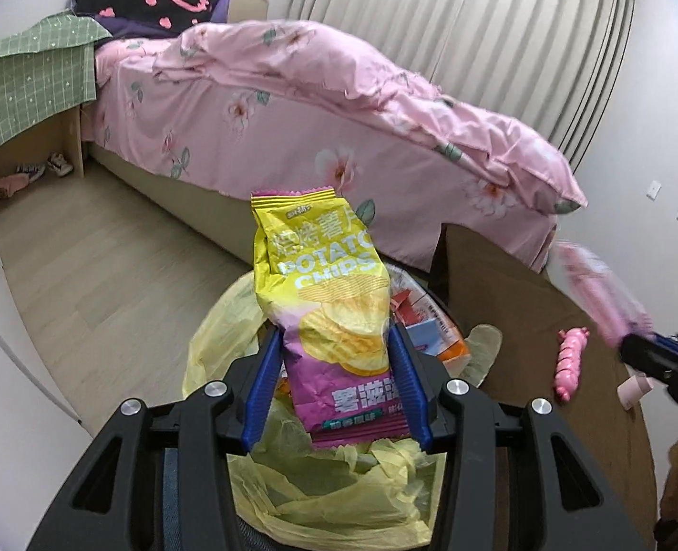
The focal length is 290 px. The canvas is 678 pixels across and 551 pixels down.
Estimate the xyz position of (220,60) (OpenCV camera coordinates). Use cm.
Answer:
(-30.7, -55.1, 55.8)

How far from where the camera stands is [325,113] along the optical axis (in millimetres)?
540

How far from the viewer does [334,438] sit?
10.6cm

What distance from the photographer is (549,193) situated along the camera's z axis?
427 mm

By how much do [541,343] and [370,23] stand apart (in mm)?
2495

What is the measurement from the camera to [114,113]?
0.780 meters

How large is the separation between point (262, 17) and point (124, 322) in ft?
7.804

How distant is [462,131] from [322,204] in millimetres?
488

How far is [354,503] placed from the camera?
13.0 centimetres

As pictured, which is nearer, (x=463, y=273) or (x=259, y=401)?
(x=259, y=401)

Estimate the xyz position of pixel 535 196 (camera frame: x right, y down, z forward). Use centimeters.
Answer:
(37.6, -14.6, 45.2)

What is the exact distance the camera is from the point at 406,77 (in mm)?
682

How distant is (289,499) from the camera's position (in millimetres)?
148

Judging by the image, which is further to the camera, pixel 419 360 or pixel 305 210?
pixel 305 210

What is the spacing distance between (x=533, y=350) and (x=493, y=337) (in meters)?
0.092

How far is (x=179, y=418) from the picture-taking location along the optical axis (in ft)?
0.216

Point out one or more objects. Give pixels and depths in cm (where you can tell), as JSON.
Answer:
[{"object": "pink floral cover", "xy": [338, 116], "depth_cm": 53.4}, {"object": "green-draped nightstand", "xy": [33, 83]}, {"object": "yellow trash bag", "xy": [333, 483], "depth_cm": 15.0}]

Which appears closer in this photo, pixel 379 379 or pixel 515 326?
pixel 379 379
